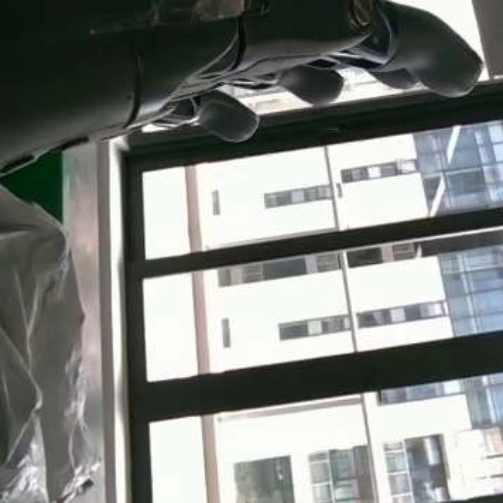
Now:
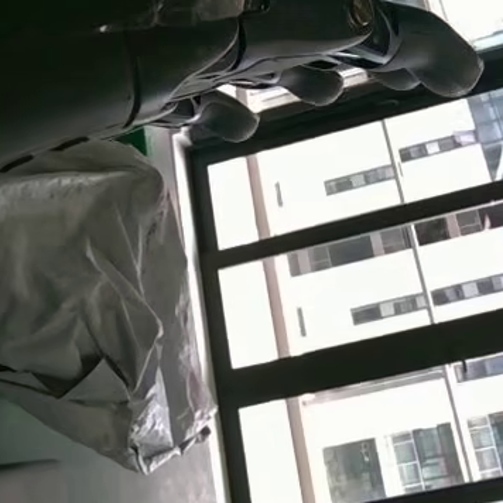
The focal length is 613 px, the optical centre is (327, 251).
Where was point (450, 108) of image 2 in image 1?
[394, 138]
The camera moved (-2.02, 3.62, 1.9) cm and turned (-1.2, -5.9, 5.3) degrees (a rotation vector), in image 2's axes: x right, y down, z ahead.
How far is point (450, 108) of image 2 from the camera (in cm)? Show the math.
Match in image 1: (394, 138)
Lens distortion: small
Without the rotation = (394, 138) rotated by (1.2, 5.9, -5.3) degrees = (448, 114)
Disparity in y = 114 − 108 = 6 px, too small to triangulate
Depth by eye ≈ 275.9 cm
